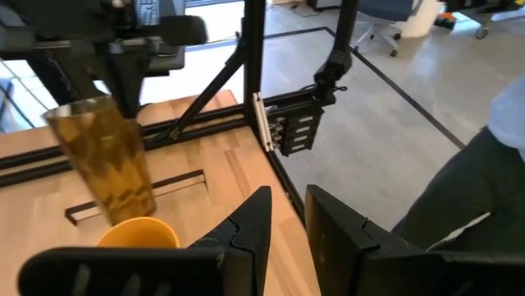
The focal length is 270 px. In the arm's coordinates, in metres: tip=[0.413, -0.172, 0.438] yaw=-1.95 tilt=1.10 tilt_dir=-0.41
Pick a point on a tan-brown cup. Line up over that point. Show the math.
Tan-brown cup: pixel (99, 139)
Where the gripper would land: below the picture
Gap right in the picture: about -0.188 m
Gap up in the picture: about 0.149 m
Picture right, in the arm's axes = (cos(yaw), sin(yaw)) = (cos(-1.95), sin(-1.95)) = (-0.370, -0.929)
Picture up, in the arm's axes = (-sin(yaw), cos(yaw)) = (0.929, -0.370)
Move = gap right * picture right + gap up * picture up = -0.188 * (-0.370, -0.929) + 0.149 * (0.929, -0.370) = (0.208, 0.120) m
New position = tip + move = (0.413, -0.172) + (0.208, 0.120) = (0.621, -0.052) m
Length of the move = sqrt(0.208^2 + 0.120^2) = 0.240 m
Lined up before moving (within 0.02 m)? 0.240 >= 0.02, so no
